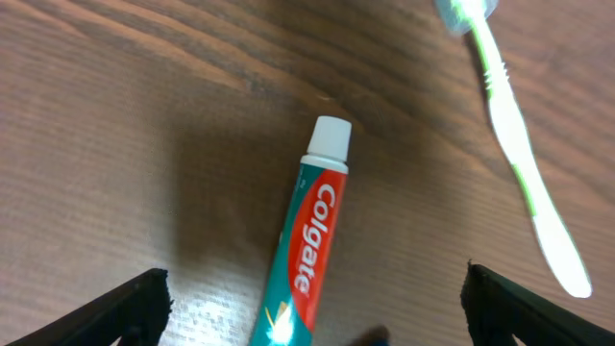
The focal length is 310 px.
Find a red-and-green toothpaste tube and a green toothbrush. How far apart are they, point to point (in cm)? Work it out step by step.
Red-and-green toothpaste tube: pixel (286, 313), depth ≈ 13.2 cm
Green toothbrush: pixel (468, 19), depth ≈ 14.8 cm
Difference in the image plane ≈ 15.8 cm
Depth difference = 14.8 - 13.2 = 1.6 cm
Total distance = sqrt(difference in the image plane^2 + depth difference^2) = sqrt(15.8^2 + 1.6^2) = 15.9 cm
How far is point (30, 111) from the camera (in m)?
0.138
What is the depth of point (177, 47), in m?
0.148
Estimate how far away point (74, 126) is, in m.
0.140
